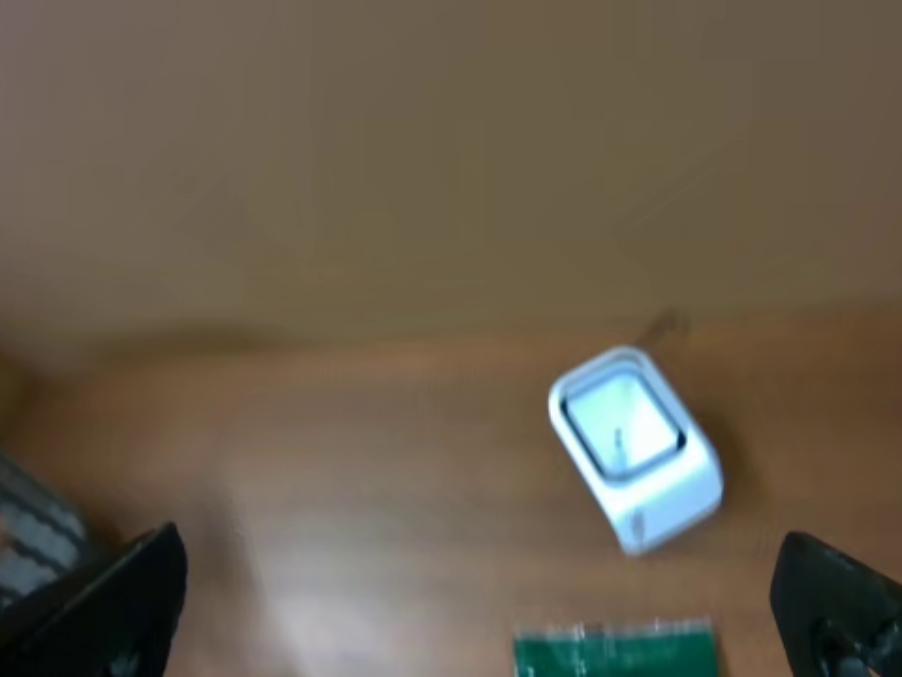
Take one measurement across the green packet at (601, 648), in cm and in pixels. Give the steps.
Actual span ≈ 14.0 cm
Opposite edges: (513, 648), (715, 648)
Span in the image = 715 - 513 = 202 px
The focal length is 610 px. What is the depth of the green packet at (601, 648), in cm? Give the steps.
Depth = focal length * actual span / span in the image = 610 * 14.0 / 202 = 42.3 cm
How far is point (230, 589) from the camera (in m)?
0.556
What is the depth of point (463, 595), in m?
0.487
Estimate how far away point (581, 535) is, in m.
0.489
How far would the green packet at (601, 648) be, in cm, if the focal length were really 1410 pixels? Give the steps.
Depth = focal length * actual span / span in the image = 1410 * 14.0 / 202 = 97.7 cm
